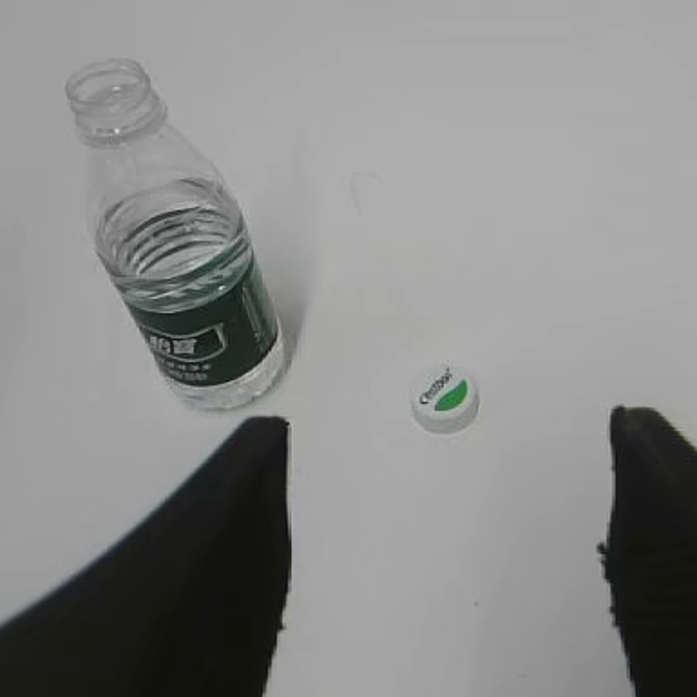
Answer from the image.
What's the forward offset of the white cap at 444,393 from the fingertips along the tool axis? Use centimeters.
25.1 centimeters

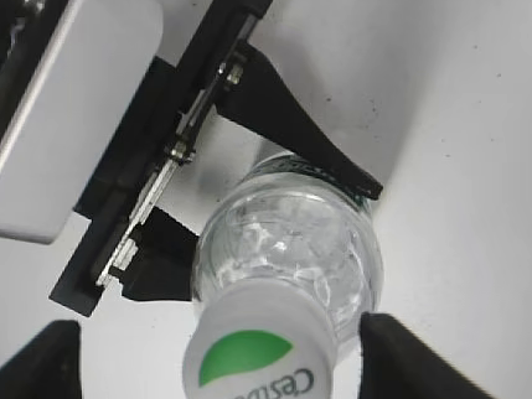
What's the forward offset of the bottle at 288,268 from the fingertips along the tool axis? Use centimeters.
4.0 centimeters

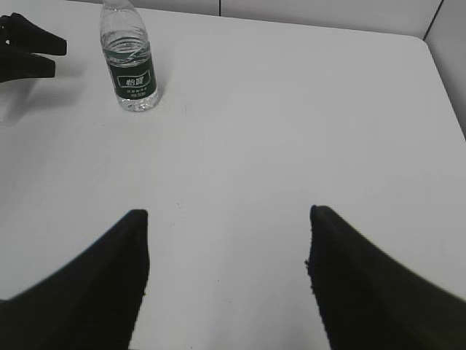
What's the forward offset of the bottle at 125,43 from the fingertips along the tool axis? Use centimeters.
34.4 centimeters

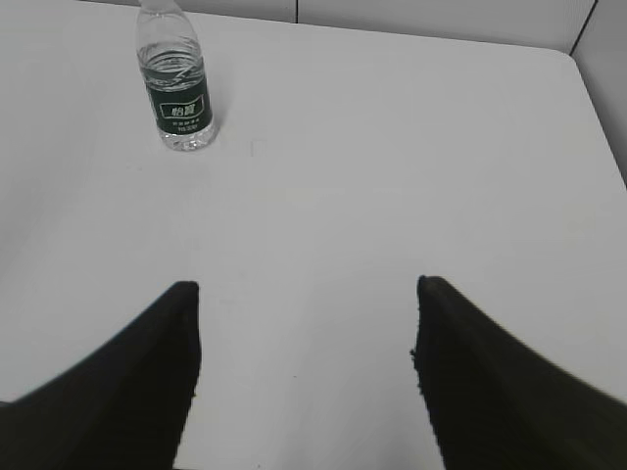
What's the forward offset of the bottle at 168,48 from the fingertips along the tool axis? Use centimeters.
34.5 centimeters

